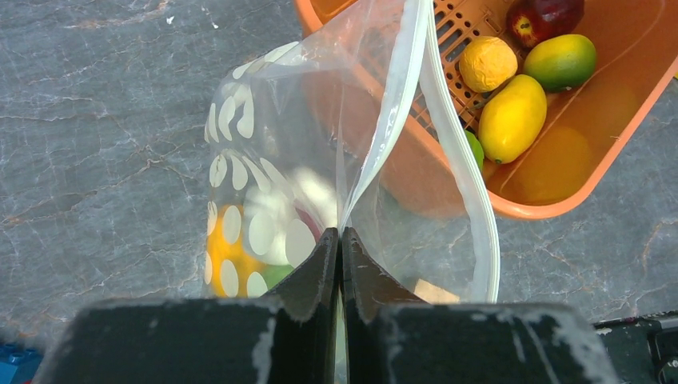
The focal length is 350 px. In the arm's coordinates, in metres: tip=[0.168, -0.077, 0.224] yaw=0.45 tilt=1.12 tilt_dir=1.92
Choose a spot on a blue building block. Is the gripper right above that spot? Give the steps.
Blue building block: pixel (20, 360)
Spot straight below the gripper: (297, 256)
Offset right in the image ≈ -0.224 m
Offset up in the image ≈ -0.085 m
Image right, in the arm's axes = (cos(yaw), sin(yaw)) = (cos(0.45), sin(0.45)) = (0.900, 0.435)
Image up, in the arm's axes = (-sin(yaw), cos(yaw)) = (-0.435, 0.900)
Move = offset right × image right + offset up × image up = -0.224 × (0.900, 0.435) + (-0.085) × (-0.435, 0.900) = (-0.165, -0.174) m
Goal = tip + move = (0.168, -0.077) + (-0.165, -0.174) = (0.003, -0.251) m
Distance to move = √((-0.165)² + (-0.174)²) = 0.240 m
Lined up (within 0.02 m)? 0.240 ≥ 0.02, so no
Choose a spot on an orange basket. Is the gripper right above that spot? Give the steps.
Orange basket: pixel (540, 186)
Spot straight below the gripper: (297, 256)
Offset right in the image ≈ 0.193 m
Offset up in the image ≈ 0.055 m
Image right, in the arm's axes = (cos(yaw), sin(yaw)) = (cos(0.45), sin(0.45)) = (0.900, 0.435)
Image up, in the arm's axes = (-sin(yaw), cos(yaw)) = (-0.435, 0.900)
Move = offset right × image right + offset up × image up = 0.193 × (0.900, 0.435) + 0.055 × (-0.435, 0.900) = (0.150, 0.133) m
Goal = tip + move = (0.168, -0.077) + (0.150, 0.133) = (0.318, 0.056) m
Distance to move = √(0.150² + 0.133²) = 0.200 m
Lined up (within 0.02 m)? 0.200 ≥ 0.02, so no
